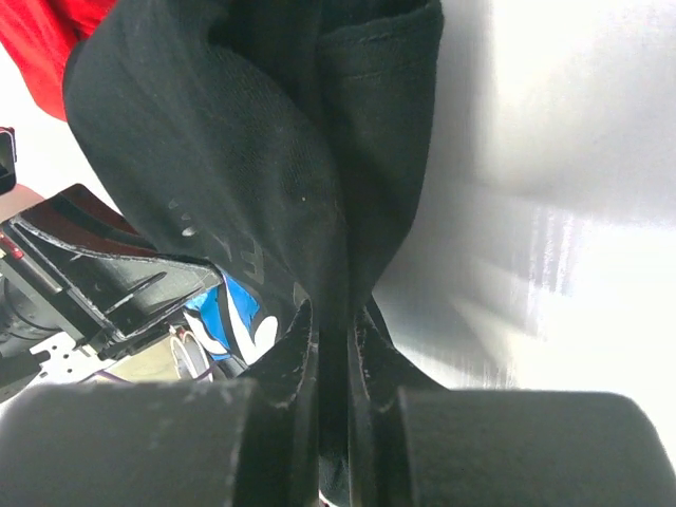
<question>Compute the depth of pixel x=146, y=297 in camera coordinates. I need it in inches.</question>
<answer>10.6 in</answer>
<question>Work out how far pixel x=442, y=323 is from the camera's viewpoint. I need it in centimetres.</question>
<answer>18.8 cm</answer>
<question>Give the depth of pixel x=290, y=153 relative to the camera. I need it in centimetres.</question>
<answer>12.0 cm</answer>
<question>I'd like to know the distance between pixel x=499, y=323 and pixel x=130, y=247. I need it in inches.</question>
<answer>8.5 in</answer>
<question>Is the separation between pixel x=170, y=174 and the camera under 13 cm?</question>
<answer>no</answer>
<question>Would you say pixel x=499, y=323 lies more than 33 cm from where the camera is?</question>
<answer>no</answer>
